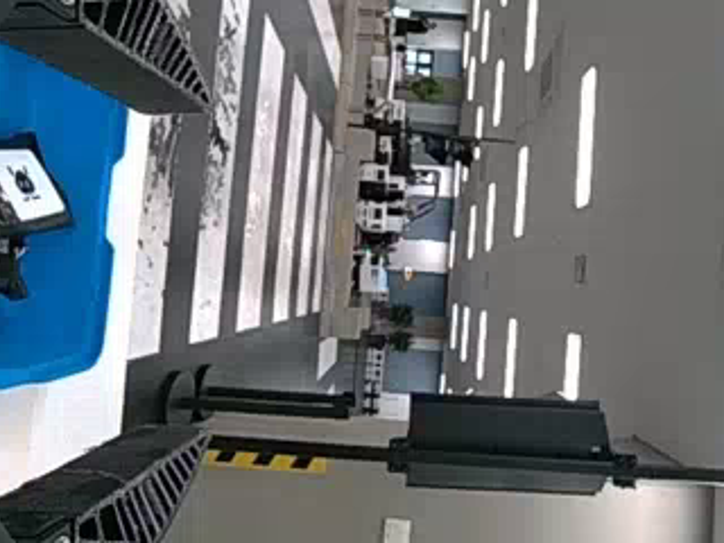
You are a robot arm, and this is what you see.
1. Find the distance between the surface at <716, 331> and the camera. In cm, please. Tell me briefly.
The camera is separated from the surface at <716, 331> by 227.8 cm.
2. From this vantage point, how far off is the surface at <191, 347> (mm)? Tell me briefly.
The range from the camera to the surface at <191, 347> is 2650 mm.
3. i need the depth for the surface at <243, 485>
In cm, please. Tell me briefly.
The camera sees the surface at <243, 485> at a depth of 237.0 cm.
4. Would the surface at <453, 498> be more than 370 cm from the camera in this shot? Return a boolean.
false
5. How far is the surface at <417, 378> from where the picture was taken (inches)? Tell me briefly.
From where the picture was taken, the surface at <417, 378> is about 479.6 in away.
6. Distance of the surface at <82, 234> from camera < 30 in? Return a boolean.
true
